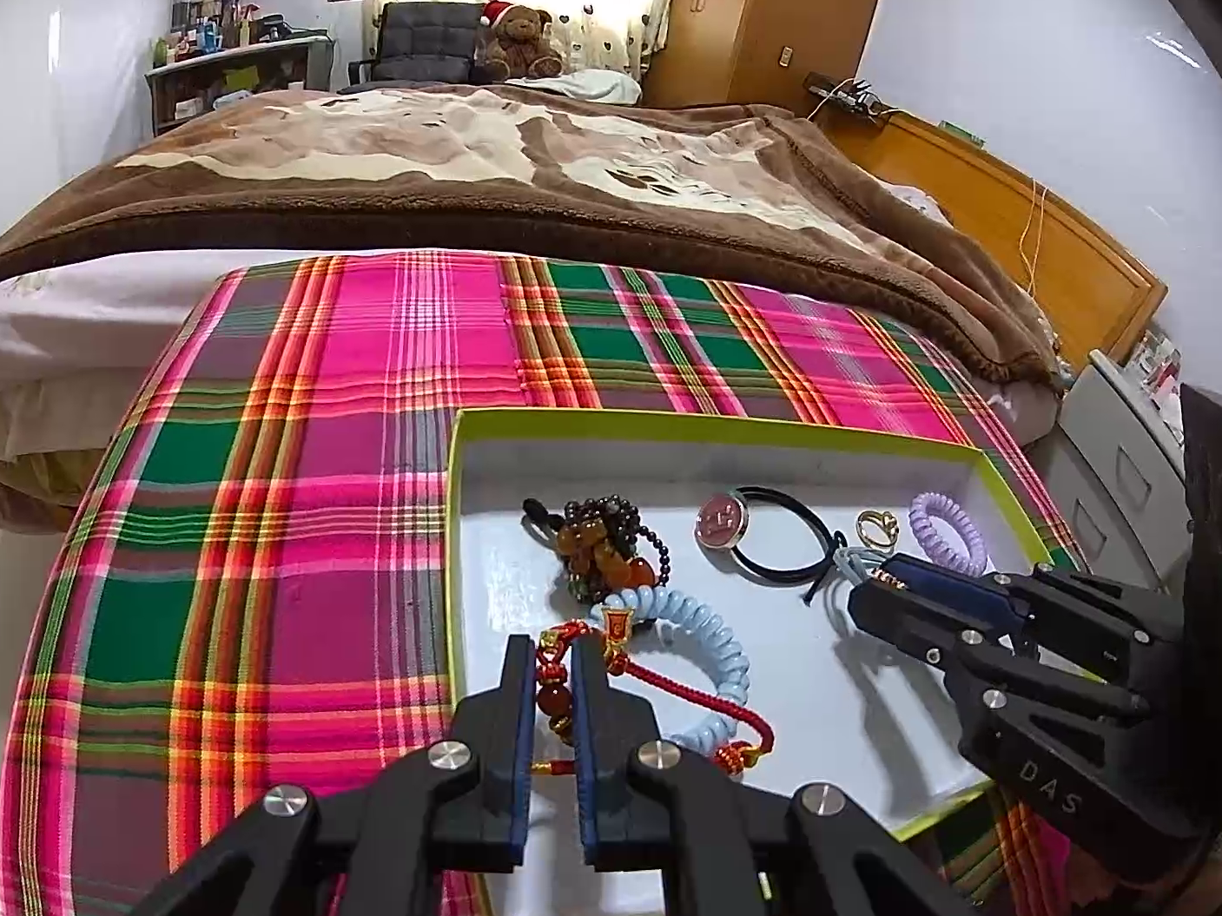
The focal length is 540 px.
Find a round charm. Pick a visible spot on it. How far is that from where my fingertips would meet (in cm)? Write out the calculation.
Where the fingertips would meet: at (549, 651), depth ≈ 13.1 cm
Round charm: at (724, 516), depth ≈ 18.6 cm
Forward = object depth - fingertip depth = 18.6 - 13.1 = 5.5 cm
Right of the fingertips ≈ 6.3 cm
Down from the fingertips ≈ -3.3 cm
Straight-line distance = sqrt(forward^2 + right^2 + down^2) = sqrt(5.5^2 + 6.3^2 + (-3.3)^2) = 9.0 cm
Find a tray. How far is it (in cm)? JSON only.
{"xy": [860, 716], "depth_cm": 15.3}
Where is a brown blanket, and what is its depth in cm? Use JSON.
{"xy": [749, 194], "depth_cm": 90.9}
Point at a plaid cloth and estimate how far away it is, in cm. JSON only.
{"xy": [237, 629], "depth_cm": 14.1}
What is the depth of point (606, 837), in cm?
6.4
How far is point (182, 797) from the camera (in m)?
0.104
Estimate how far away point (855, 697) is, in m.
0.158
